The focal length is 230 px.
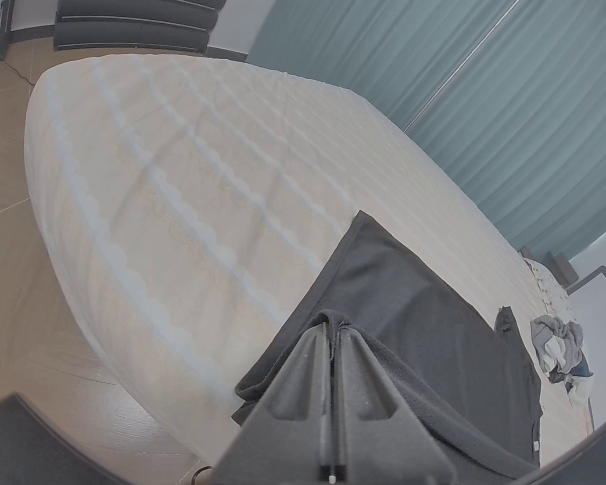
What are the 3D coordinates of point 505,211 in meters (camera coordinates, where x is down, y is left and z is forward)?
(-0.191, -1.481, 1.279)

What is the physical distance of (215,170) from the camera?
25.9 centimetres

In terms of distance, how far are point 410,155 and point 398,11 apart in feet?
3.980

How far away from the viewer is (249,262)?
0.725ft

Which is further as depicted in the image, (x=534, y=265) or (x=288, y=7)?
(x=288, y=7)

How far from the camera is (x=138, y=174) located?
0.202 m

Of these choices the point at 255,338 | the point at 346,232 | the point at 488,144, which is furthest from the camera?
the point at 488,144

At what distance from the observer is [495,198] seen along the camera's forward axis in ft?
4.205

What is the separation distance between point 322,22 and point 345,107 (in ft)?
4.267

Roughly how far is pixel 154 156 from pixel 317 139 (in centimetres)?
33.4

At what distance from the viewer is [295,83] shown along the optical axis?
2.081ft

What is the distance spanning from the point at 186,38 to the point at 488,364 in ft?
7.825

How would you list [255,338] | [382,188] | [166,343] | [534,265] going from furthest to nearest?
[534,265] → [382,188] → [255,338] → [166,343]

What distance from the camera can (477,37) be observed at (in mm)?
825

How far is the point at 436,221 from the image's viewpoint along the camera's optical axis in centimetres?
55.0

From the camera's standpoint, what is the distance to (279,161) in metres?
0.338

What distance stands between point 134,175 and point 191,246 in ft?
0.324

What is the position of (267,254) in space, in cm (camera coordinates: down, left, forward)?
(1.3, 3.7, 23.6)

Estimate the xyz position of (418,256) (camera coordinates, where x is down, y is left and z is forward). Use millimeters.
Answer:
(31, -213, 390)

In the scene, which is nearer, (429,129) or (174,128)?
(174,128)

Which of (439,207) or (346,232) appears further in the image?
(439,207)

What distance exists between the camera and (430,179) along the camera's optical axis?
797 mm

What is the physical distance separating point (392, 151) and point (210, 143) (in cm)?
66.8
